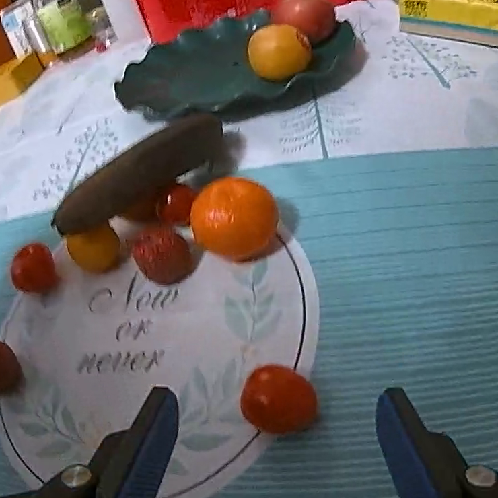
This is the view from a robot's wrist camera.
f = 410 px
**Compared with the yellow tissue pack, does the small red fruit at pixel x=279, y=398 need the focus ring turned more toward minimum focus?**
yes

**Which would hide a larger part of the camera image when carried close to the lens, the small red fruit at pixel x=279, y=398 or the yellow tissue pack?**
the yellow tissue pack

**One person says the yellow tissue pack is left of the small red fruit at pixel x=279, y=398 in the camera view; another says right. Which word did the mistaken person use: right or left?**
left

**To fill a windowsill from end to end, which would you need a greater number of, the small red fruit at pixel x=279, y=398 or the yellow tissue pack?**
the small red fruit

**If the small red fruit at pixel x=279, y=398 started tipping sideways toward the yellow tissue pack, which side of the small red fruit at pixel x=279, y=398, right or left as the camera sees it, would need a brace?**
right

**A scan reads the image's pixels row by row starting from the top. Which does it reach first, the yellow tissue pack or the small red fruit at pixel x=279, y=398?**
the yellow tissue pack

